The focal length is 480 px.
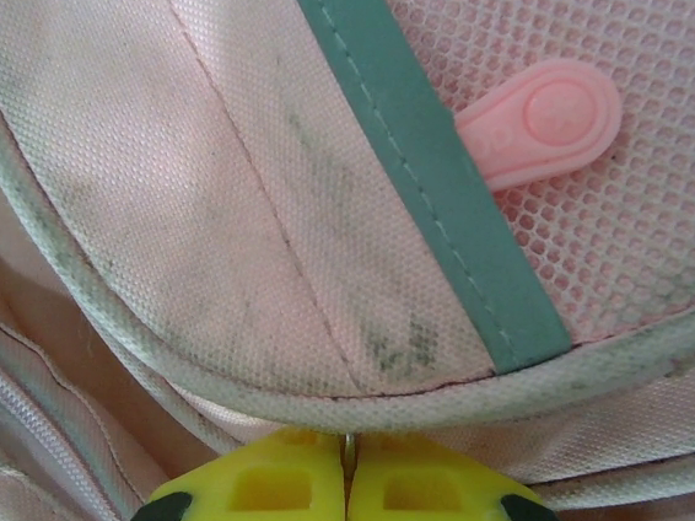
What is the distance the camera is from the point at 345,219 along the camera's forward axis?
0.209 ft

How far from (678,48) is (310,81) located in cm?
4.4

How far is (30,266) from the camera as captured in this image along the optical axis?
0.394 ft

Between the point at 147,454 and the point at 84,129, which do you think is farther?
the point at 147,454

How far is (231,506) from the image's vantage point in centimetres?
6.3

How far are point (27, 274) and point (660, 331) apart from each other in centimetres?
13.3

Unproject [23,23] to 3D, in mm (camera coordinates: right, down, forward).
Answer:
(-48, -35, 71)

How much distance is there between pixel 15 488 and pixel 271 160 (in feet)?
0.302

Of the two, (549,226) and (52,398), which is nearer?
(549,226)

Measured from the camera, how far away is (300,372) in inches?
2.49

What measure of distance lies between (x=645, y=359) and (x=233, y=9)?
0.226 feet

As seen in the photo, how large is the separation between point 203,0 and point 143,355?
0.165 feet

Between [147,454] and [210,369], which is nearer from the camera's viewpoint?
[210,369]

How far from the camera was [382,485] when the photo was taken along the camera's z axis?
6.8cm

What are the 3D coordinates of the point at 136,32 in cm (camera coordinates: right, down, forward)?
(-3.1, -3.3, 7.0)

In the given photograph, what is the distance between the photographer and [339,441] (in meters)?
0.079

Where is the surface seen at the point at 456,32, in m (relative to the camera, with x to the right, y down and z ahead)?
(0.014, -0.030, 0.063)

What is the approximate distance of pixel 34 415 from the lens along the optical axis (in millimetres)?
102

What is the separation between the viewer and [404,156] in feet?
0.199

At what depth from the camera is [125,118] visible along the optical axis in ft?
0.229
